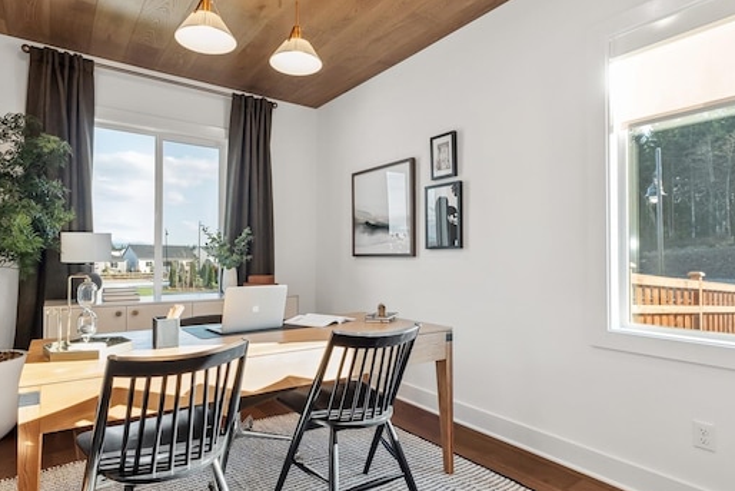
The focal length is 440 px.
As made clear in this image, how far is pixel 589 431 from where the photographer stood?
241 cm

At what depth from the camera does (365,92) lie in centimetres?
402

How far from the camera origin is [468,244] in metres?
3.07

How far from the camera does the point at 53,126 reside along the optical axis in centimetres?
309

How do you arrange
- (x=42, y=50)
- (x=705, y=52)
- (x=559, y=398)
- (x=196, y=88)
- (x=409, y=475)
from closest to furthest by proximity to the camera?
(x=409, y=475) < (x=705, y=52) < (x=559, y=398) < (x=42, y=50) < (x=196, y=88)

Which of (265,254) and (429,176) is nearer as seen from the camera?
(429,176)

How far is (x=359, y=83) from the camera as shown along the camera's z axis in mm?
4061

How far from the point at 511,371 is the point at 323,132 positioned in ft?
9.68

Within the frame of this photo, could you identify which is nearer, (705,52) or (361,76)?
(705,52)

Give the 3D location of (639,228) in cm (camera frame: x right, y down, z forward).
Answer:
(137, -8, 236)

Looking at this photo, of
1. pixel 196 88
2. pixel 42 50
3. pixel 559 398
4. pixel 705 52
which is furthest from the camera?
pixel 196 88

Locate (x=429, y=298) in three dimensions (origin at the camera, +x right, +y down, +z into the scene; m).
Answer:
(0.46, 0.40, 3.35)

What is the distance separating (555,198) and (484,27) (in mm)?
1270

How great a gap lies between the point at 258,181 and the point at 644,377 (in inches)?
128

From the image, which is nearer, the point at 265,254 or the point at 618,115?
the point at 618,115

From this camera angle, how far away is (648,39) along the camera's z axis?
7.39 feet

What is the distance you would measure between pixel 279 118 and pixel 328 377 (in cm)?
317

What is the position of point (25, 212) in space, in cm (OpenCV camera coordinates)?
(-205, -20, 251)

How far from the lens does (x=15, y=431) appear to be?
2632 millimetres

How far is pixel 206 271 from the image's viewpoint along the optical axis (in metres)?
4.02

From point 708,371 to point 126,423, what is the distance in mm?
2310

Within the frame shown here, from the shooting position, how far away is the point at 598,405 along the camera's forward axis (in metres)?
2.38

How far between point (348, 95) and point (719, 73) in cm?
284
